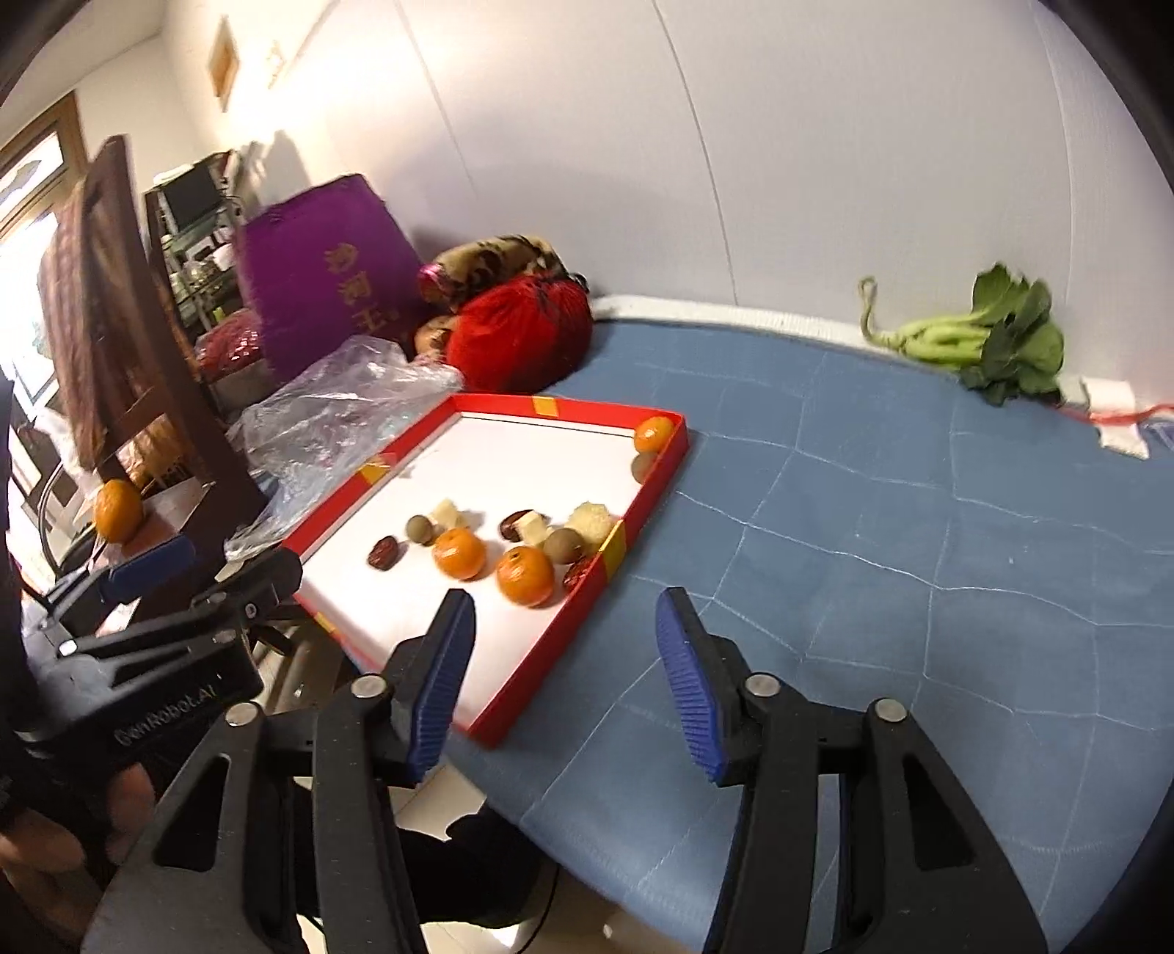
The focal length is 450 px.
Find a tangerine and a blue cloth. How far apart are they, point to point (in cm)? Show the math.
Tangerine: at (523, 571), depth ≈ 24.9 cm
Blue cloth: at (878, 531), depth ≈ 23.1 cm
Offset across the image ≈ 22.0 cm
Depth offset = 24.9 - 23.1 = 1.8 cm
Total distance = sqrt(offset across the image^2 + depth offset^2) = sqrt(22.0^2 + 1.8^2) = 22.1 cm
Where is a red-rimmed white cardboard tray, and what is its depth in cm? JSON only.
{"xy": [499, 455], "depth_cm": 40.1}
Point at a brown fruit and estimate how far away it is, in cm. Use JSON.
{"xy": [564, 544], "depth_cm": 25.8}
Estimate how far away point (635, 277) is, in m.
0.55
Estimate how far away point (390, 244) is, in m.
0.56
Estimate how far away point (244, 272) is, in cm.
45.7
